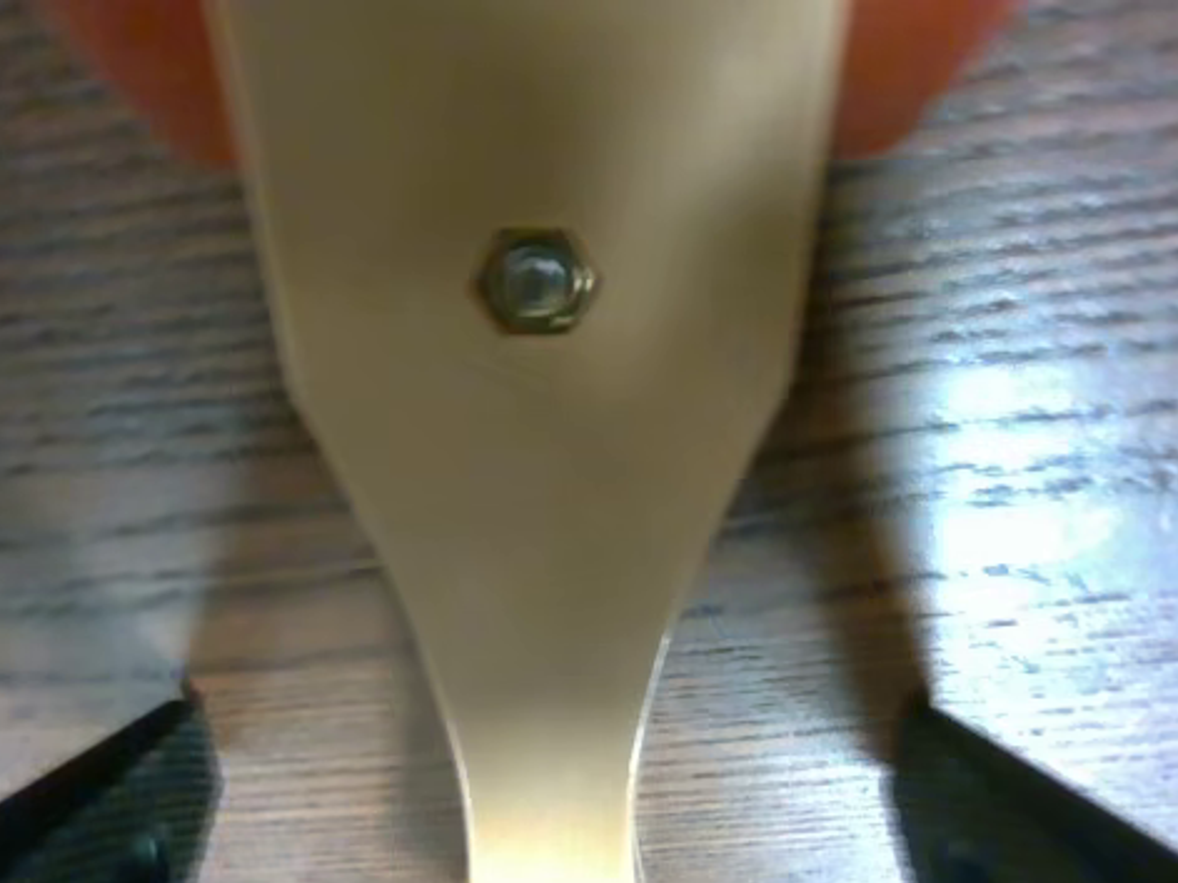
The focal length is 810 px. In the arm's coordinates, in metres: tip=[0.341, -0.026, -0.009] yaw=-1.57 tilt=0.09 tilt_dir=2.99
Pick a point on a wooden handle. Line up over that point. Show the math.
Wooden handle: at (467, 128)
Spot straight below the gripper: (540, 743)
Offset right in the image ≈ -0.004 m
Offset up in the image ≈ 0.070 m
Image right, in the arm's axes = (cos(yaw), sin(yaw)) = (cos(-1.57), sin(-1.57)) = (0.001, -1.000)
Image up, in the arm's axes = (-sin(yaw), cos(yaw)) = (1.000, 0.001)
Move = offset right * image right + offset up * image up = -0.004 * (0.001, -1.000) + 0.070 * (1.000, 0.001) = (0.070, 0.004) m
New position = tip + move = (0.341, -0.026) + (0.070, 0.004) = (0.411, -0.022) m
Distance to move = sqrt(0.070^2 + 0.004^2) = 0.070 m
Lined up before moving (within 0.02 m)? 0.070 >= 0.02, so no
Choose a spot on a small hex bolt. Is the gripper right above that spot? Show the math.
Small hex bolt: at (535, 283)
Spot straight below the gripper: (540, 743)
Offset right in the image ≈ 0.000 m
Offset up in the image ≈ 0.060 m
Image right, in the arm's axes = (cos(yaw), sin(yaw)) = (cos(-1.57), sin(-1.57)) = (0.001, -1.000)
Image up, in the arm's axes = (-sin(yaw), cos(yaw)) = (1.000, 0.001)
Move = offset right * image right + offset up * image up = 0.000 * (0.001, -1.000) + 0.060 * (1.000, 0.001) = (0.060, 0.000) m
New position = tip + move = (0.341, -0.026) + (0.060, 0.000) = (0.401, -0.026) m
Distance to move = sqrt(0.060^2 + 0.000^2) = 0.060 m
Lined up (within 0.02 m)? 0.060 >= 0.02, so no
